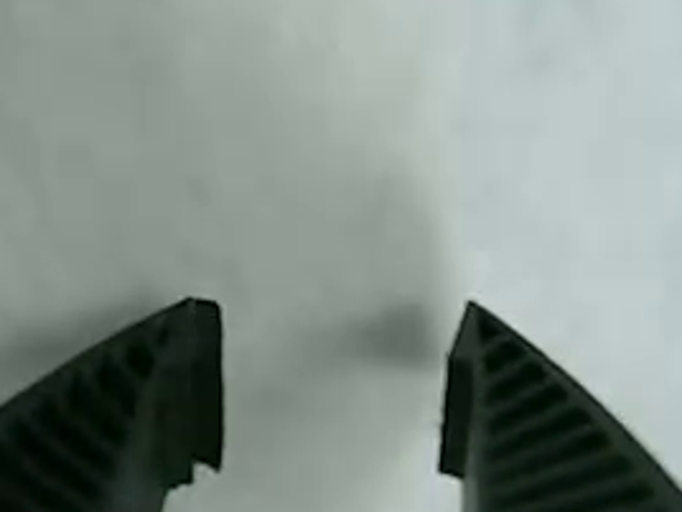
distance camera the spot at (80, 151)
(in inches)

Approximately 4.8 inches

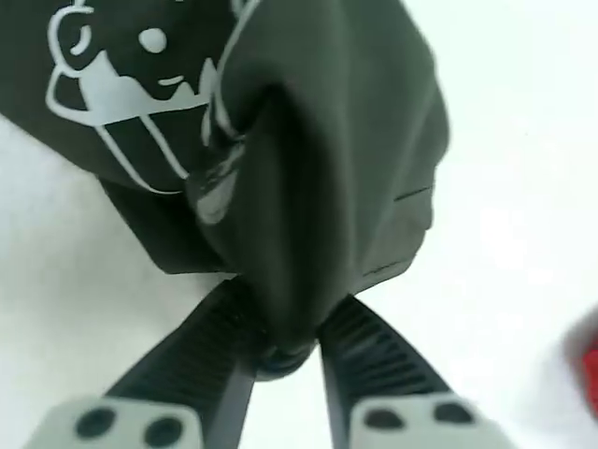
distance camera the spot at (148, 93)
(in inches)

Approximately 6.8 inches

